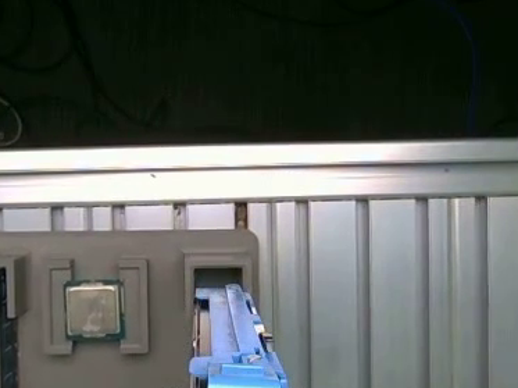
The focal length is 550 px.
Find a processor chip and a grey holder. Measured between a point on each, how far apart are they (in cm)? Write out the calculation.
Processor chip: at (96, 310), depth ≈ 34.0 cm
Grey holder: at (152, 259), depth ≈ 35.0 cm
Difference across the image ≈ 4.6 cm
Depth difference = 35.0 - 34.0 = 1.0 cm
Straight-line distance = √(difference across the image² + depth difference²) = √(4.6² + 1.0²) = 4.7 cm
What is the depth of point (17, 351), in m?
0.348
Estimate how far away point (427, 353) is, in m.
0.367
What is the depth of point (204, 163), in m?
0.360
